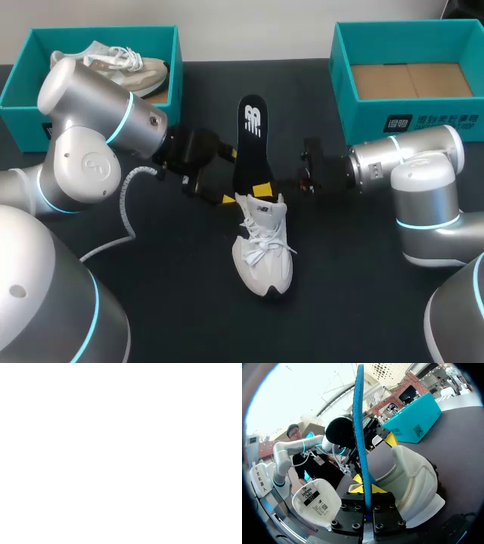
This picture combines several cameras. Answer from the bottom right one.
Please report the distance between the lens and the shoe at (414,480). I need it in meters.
About 0.070 m
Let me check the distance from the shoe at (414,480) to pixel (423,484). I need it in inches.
About 0.7 in
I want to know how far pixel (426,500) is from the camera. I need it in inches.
About 2.8 in
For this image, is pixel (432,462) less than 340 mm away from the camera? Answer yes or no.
Yes
